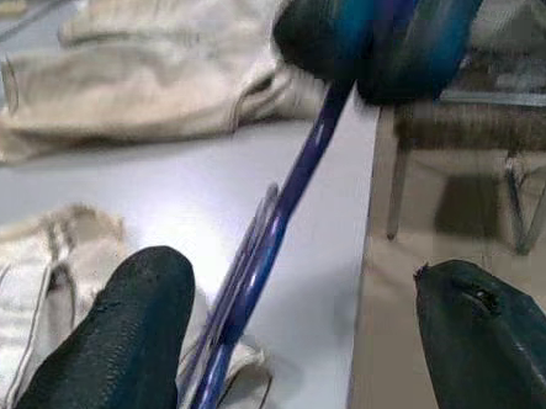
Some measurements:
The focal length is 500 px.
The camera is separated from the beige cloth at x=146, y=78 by 612 millimeters.
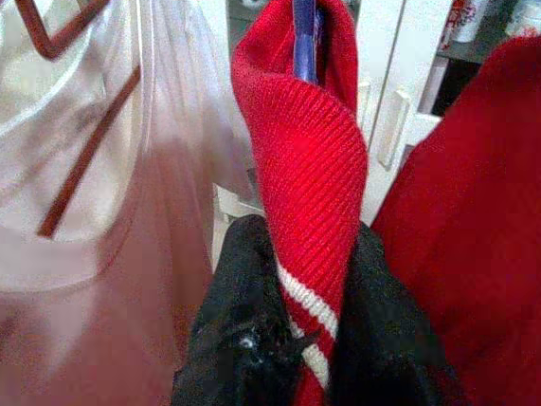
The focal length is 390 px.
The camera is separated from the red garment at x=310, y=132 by 61 millimeters.
